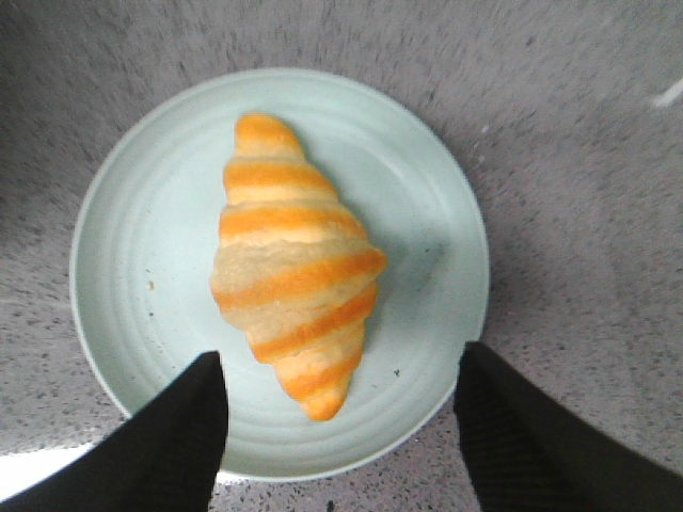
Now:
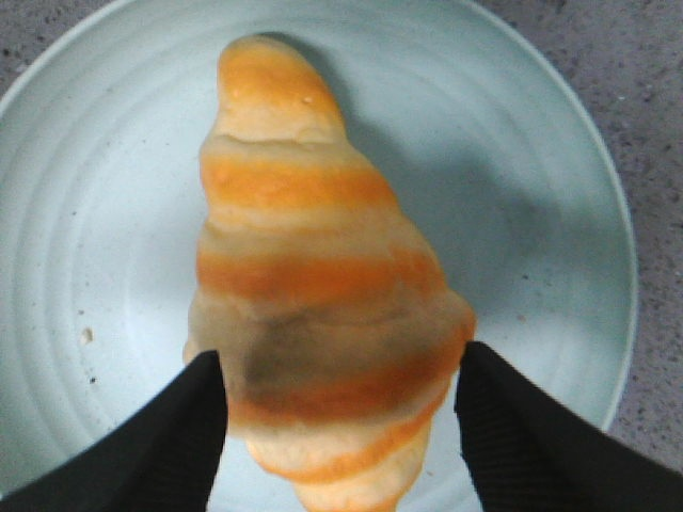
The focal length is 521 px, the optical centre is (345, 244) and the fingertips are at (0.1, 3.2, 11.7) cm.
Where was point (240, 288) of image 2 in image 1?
[242, 228]
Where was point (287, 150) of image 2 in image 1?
[269, 159]
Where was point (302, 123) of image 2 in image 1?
[278, 148]
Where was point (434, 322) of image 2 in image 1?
[352, 246]
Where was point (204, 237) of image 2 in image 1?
[223, 210]
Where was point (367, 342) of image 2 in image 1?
[314, 250]
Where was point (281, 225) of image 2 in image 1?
[265, 194]
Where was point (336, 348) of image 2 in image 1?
[296, 253]
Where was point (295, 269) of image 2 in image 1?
[272, 212]
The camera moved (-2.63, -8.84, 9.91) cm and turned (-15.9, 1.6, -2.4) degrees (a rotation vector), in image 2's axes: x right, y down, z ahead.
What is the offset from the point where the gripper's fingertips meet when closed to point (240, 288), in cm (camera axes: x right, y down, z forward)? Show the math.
Match in image 1: (242, 228)
Lens distortion: small
Corrected for the turn = (242, 228) rotated by (15.9, -1.6, 2.4) degrees = (225, 73)
Parallax in y = 73 - 288 = -215 px
Pixels from centre = 73 - 244 = -171 px
Depth = (focal length * move down - pixels from centre * move ahead) / parallax = (521 * (-8.84) - (-171) * 9.91) / (-215) = (-4605.64 - (-1694.61)) / (-215) = -2911.03 / (-215) = 13.5 cm
Right of the camera = (x - centre x) * depth / focal length = (240 - 345) * 13.5 / 521 = -2.7 cm
Down from the camera = (y - centre y) * depth / focal length = (288 - 244) * 13.5 / 521 = 1.1 cm
Offset = (right, down, depth) - fingertips = (-2.7, 1.1, 13.5) - (0.1, 3.2, 11.7) = (-2.8, -2.1, 1.8) cm
Would the fingertips close on that exact spot? no
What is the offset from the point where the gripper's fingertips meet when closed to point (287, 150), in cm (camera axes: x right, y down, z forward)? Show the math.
Match in image 1: (269, 159)
Lens distortion: small
Corrected for the turn = (269, 159) rotated by (15.9, -1.6, 2.4) degrees = (254, -5)
Parallax in y = -5 - 150 = -155 px
Pixels from centre = -5 - 244 = -249 px
Depth = (focal length * move down - pixels from centre * move ahead) / parallax = (521 * (-8.84) - (-249) * 9.91) / (-155) = (-4605.64 - (-2467.59)) / (-155) = -2138.05 / (-155) = 13.8 cm
Right of the camera = (x - centre x) * depth / focal length = (287 - 345) * 13.8 / 521 = -1.5 cm
Down from the camera = (y - centre y) * depth / focal length = (150 - 244) * 13.8 / 521 = -2.5 cm
Offset = (right, down, depth) - fingertips = (-1.5, -2.5, 13.8) - (0.1, 3.2, 11.7) = (-1.6, -5.7, 2.1) cm
Would the fingertips close on that exact spot? no
